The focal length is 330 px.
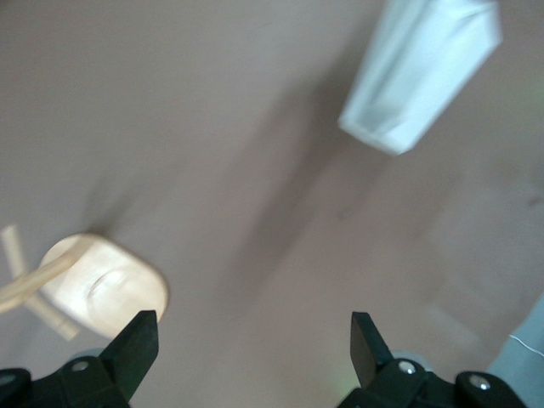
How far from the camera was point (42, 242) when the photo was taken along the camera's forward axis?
1.824ft

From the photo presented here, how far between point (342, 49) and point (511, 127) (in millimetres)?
412

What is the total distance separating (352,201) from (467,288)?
1.116ft

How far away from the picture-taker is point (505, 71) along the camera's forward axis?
0.696 m

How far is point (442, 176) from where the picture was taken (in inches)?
27.05

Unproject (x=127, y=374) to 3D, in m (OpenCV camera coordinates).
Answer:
(-0.055, 0.063, 0.123)

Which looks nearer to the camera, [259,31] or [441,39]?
[441,39]

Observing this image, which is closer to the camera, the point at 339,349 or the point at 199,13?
the point at 199,13

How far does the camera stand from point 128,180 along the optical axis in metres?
0.574

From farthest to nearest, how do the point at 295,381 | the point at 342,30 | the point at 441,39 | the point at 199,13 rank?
the point at 295,381, the point at 342,30, the point at 199,13, the point at 441,39

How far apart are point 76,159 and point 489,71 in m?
0.827

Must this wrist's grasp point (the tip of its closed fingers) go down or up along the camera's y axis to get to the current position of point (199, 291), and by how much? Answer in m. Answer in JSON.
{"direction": "down", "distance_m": 0.093}

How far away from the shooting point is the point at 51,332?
0.570 metres

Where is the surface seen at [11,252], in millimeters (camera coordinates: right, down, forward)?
(-442, 76, 548)

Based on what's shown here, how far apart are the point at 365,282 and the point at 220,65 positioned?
504mm

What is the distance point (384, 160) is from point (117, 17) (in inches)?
21.50

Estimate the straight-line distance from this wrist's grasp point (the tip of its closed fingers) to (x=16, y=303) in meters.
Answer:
0.407

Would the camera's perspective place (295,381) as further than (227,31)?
Yes

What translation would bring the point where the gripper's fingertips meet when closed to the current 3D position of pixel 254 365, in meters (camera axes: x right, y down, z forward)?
(-0.029, 0.249, 0.481)

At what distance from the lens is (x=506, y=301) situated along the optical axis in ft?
2.437

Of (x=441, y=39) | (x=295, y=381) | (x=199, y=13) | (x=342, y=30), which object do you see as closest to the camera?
(x=441, y=39)

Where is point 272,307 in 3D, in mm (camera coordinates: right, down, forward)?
(-4, 194, 642)

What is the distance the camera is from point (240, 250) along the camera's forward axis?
24.46 inches

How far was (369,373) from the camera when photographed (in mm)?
122

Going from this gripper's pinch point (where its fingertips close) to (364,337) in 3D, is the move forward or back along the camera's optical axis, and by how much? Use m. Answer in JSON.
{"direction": "back", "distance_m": 0.038}

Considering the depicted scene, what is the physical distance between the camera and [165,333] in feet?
1.995

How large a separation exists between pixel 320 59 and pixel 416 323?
57.9 centimetres
